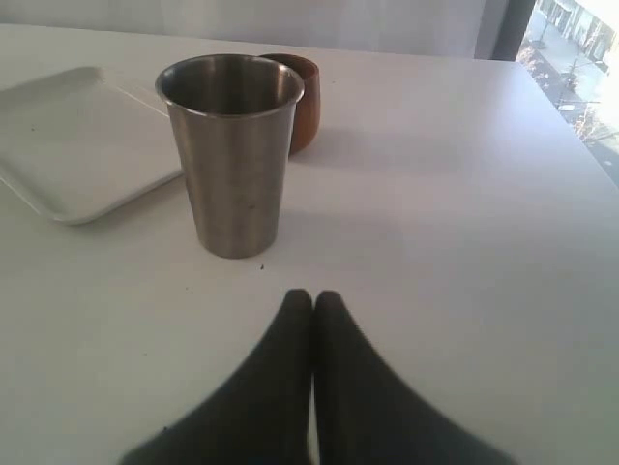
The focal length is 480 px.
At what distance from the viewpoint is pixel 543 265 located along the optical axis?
359 mm

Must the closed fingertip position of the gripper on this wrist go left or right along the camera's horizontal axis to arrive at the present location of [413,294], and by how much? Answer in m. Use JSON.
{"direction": "right", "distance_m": 0.071}

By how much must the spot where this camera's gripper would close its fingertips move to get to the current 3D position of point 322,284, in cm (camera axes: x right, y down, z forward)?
(0.8, 1.6, 21.1)

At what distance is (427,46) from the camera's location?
0.72 meters

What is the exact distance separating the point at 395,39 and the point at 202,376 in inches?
23.57

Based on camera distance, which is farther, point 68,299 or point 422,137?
point 422,137

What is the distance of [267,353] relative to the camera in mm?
86

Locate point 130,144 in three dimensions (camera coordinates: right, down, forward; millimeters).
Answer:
(-172, -66, 462)

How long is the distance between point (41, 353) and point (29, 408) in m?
0.04

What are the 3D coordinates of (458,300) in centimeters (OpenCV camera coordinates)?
(10.3, 6.0, 32.6)

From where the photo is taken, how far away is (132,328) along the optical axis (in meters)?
0.29

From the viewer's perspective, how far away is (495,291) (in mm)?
335

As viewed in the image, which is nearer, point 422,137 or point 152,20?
point 422,137

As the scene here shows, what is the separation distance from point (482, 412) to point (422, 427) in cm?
22.8

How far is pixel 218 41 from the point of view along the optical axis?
723mm

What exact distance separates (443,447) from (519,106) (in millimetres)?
602

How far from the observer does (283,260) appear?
1.142 ft

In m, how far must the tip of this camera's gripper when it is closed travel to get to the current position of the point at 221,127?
0.17

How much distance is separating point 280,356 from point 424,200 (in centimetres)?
35.1

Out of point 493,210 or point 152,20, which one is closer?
point 493,210

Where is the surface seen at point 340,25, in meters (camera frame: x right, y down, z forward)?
(0.048, -0.278, 0.712)

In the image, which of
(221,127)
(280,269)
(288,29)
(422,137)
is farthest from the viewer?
(288,29)

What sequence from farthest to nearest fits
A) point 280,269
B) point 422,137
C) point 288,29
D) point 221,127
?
point 288,29
point 422,137
point 280,269
point 221,127

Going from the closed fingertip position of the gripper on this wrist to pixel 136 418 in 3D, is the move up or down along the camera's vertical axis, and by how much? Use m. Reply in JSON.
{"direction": "down", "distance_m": 0.073}

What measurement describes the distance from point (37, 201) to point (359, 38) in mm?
518

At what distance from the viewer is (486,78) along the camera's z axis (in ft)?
2.15

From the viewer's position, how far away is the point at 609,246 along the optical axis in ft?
1.25
